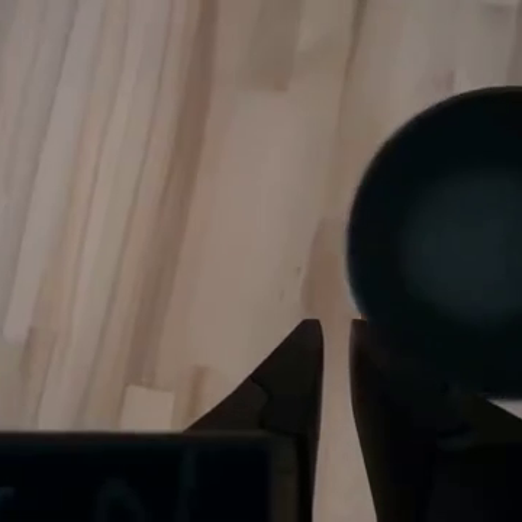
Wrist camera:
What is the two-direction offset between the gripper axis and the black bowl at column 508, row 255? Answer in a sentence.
Aligning the claw with the black bowl at column 508, row 255 in the gripper frame takes 10.1 centimeters right and 2.5 centimeters down.
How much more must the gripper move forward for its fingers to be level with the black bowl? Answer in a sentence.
The fingertips would draw even with the black bowl after a forward move of 14.2 centimeters.
